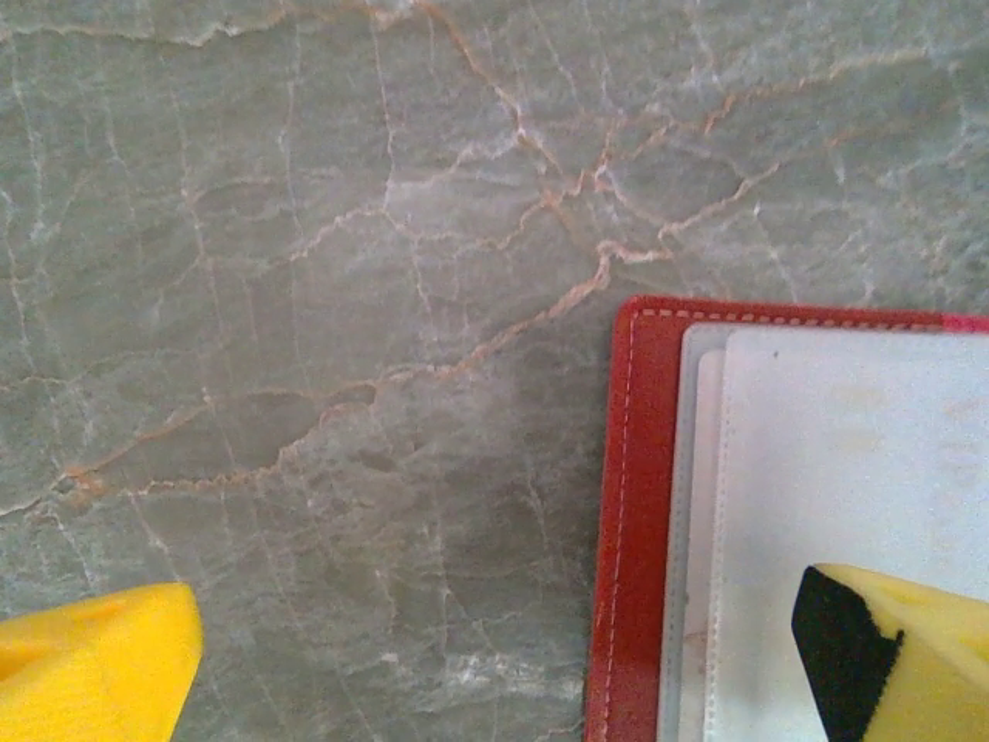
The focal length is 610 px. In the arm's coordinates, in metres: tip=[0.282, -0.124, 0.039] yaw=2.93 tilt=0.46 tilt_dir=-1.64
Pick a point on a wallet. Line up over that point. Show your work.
Wallet: at (784, 439)
Spot straight below the gripper: (506, 543)
Gap right in the image ≈ 0.053 m
Gap up in the image ≈ 0.021 m
Image right, in the arm's axes = (cos(yaw), sin(yaw)) = (cos(2.93), sin(2.93)) = (-0.978, 0.210)
Image up, in the arm's axes = (-sin(yaw), cos(yaw)) = (-0.210, -0.978)
Move = gap right × image right + gap up × image up = 0.053 × (-0.978, 0.210) + 0.021 × (-0.210, -0.978) = (-0.056, -0.009) m
Target = tip + move = (0.282, -0.124) + (-0.056, -0.009) = (0.226, -0.133) m
Distance to move = √((-0.056)² + (-0.009)²) = 0.057 m
Already lined up (within 0.02 m)? 0.057 ≥ 0.02, so no
